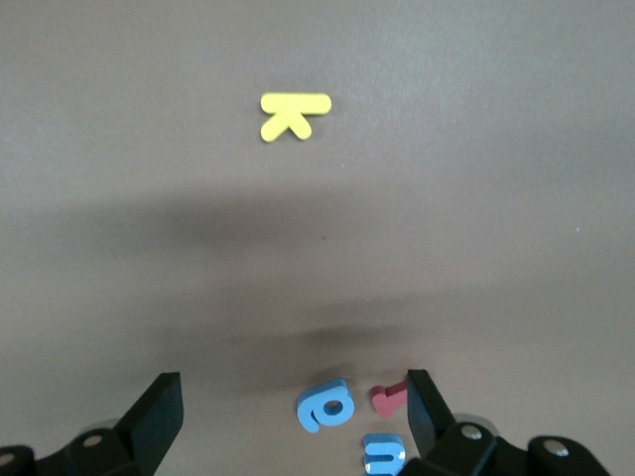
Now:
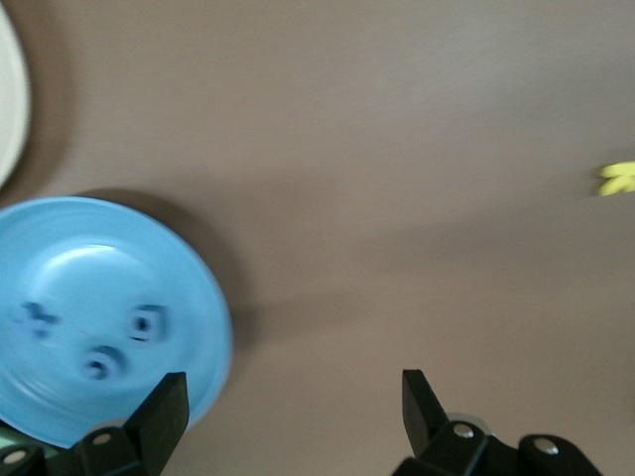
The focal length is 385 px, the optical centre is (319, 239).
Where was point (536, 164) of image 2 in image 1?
[163, 83]
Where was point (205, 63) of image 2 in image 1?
out of view
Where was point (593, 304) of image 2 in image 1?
[276, 310]
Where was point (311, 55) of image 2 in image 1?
out of view
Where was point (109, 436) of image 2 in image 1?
on the gripper
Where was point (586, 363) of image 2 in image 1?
[276, 395]
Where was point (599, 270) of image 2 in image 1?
[279, 258]
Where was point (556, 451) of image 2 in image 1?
on the gripper
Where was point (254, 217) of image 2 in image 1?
out of view
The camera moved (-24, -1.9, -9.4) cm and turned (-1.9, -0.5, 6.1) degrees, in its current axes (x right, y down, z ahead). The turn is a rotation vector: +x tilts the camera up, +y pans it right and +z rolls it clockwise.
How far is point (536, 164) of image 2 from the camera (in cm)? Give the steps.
In image 1: (163, 83)
Lens distortion: small
Corrected for the turn = (163, 83) rotated by (1.9, 0.5, -6.1) degrees = (148, 86)
Shift in x = 148 - 536 = -388 px
Pixels from centre = 148 - 319 = -171 px
Depth = (focal length × move right - pixels from centre × move ahead) / shift = (385 × (-24) - (-171) × (-9.4)) / (-388) = (-9240 - 1607.4) / (-388) = -10847.4 / (-388) = 28.0 cm
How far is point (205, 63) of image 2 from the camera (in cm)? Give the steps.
In image 1: out of view, so can't triangulate
Depth by eye ≈ 25.5 cm
